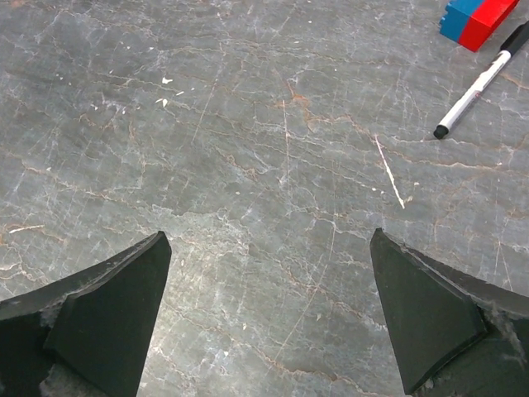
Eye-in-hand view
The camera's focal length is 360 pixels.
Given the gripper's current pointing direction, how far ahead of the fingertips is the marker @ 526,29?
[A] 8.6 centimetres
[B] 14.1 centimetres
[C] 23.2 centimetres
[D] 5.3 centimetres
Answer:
[C]
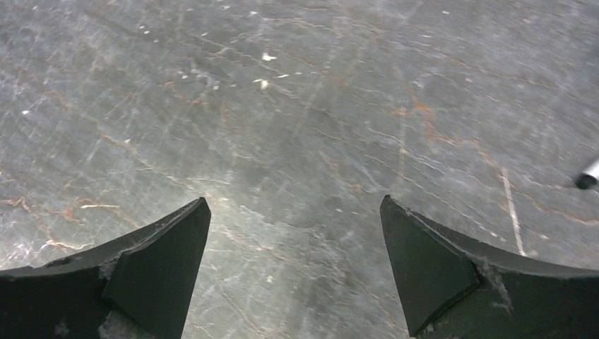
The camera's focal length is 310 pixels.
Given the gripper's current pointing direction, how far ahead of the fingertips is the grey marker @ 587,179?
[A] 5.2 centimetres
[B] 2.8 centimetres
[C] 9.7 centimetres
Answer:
[A]
